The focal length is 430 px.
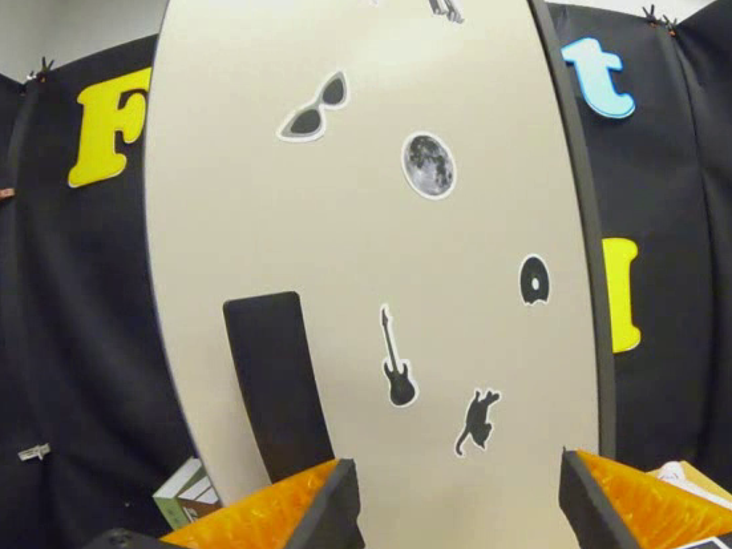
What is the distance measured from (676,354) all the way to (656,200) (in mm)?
518

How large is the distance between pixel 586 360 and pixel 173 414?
0.895 metres

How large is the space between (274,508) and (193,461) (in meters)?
0.676

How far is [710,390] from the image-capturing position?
0.980 metres

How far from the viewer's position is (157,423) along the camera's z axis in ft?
2.941

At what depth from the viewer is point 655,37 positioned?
0.978 m

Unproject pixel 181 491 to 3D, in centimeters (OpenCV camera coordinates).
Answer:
(-29.7, 36.1, 53.7)

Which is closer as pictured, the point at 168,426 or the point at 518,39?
the point at 518,39

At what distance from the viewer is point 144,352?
2.973 ft

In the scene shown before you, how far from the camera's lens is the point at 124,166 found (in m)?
0.919

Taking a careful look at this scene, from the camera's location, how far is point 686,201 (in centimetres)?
97.7

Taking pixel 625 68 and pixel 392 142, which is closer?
pixel 392 142

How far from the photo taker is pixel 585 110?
97.8 cm

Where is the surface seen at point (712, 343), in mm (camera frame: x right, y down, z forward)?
(1020, 241, 984)

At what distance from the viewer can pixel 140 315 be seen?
2.988 feet

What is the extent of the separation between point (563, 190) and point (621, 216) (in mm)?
780

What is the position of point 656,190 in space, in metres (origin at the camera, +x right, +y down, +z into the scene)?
(0.783, -0.274, 0.980)

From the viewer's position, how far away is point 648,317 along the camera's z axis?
99.4cm

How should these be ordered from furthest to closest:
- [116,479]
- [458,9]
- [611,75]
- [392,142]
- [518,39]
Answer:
1. [611,75]
2. [116,479]
3. [518,39]
4. [458,9]
5. [392,142]

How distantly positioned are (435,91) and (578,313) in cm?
26.2

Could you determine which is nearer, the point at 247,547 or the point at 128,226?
the point at 247,547

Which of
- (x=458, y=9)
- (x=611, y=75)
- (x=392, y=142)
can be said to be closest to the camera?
(x=392, y=142)

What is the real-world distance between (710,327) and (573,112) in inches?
41.78
